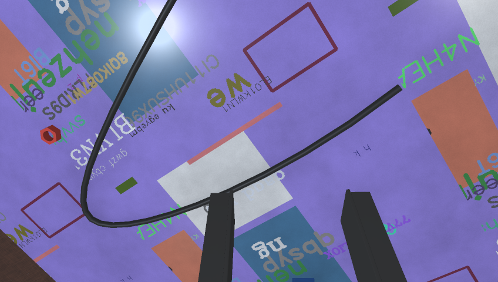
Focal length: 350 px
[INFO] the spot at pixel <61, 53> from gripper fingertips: 0.302 m.
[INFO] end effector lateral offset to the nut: 0.216 m to the left.
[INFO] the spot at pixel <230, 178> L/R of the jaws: Left.
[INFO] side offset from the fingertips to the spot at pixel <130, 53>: 0.120 m to the left.
